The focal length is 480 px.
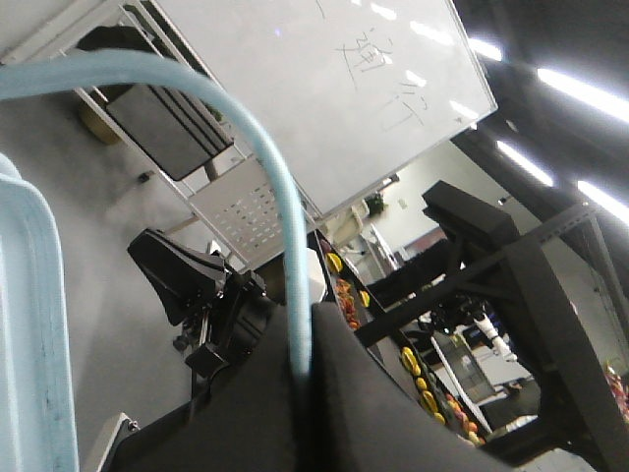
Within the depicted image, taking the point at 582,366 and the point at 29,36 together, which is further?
the point at 29,36

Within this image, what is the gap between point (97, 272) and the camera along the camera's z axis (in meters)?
1.86

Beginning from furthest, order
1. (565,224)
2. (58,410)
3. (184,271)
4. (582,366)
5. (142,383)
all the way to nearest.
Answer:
1. (142,383)
2. (565,224)
3. (582,366)
4. (184,271)
5. (58,410)

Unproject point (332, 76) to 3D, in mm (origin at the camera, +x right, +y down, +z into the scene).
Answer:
(121, -575, 1967)

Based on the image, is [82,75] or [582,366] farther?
[582,366]

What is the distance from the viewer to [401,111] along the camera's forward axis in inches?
80.71

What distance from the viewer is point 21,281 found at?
24.8 centimetres

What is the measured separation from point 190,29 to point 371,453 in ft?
6.47

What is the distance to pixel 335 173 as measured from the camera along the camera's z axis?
7.038ft

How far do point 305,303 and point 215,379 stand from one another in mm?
314

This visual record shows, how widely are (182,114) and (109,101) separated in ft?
0.88

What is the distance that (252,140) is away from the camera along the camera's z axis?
98 millimetres

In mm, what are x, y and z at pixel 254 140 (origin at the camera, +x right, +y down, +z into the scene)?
(-10, -16, 98)

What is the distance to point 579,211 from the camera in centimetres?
142.3

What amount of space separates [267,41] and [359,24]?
36.1 centimetres

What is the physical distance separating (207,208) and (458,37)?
122.4cm

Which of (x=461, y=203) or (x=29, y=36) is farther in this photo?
(x=29, y=36)

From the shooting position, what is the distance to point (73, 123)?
2.36 metres

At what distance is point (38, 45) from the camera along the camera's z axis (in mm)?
1990

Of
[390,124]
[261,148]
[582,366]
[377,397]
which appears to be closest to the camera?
[377,397]

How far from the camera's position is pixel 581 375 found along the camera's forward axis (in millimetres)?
1224

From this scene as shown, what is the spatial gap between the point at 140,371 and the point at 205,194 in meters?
0.73

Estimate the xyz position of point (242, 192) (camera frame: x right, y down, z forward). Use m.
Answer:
(-0.258, -0.108, 2.057)
